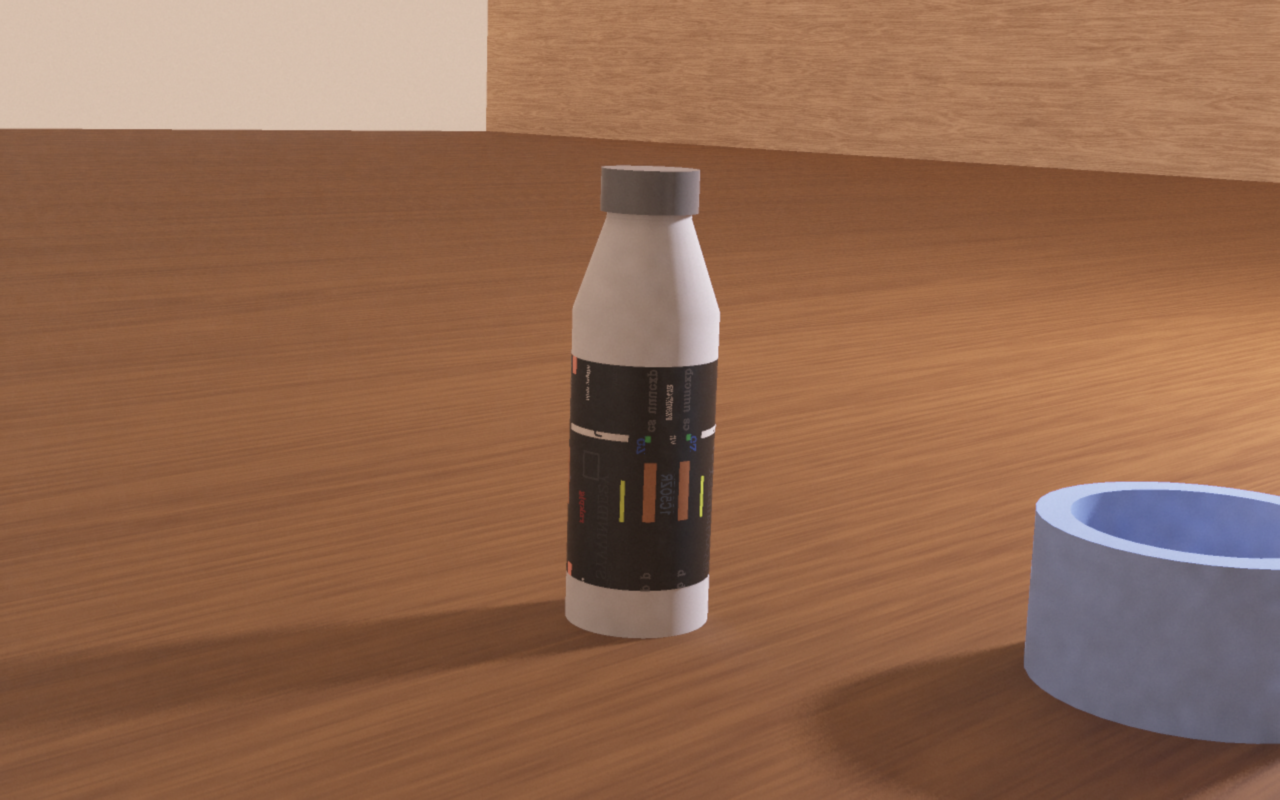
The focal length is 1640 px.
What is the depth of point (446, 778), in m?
0.397
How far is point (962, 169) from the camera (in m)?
3.831
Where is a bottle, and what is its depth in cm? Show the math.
Pixel: (642, 413)
Endpoints: (634, 637), (651, 166)
Size in pixels = sqrt((651 - 634)**2 + (637 - 166)**2) = 471 px
Real size ~ 14.3 cm
Distance from the camera = focal length * real size / size in pixels = 1640 * 14.3 / 471 = 49.8 cm
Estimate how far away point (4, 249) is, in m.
1.510
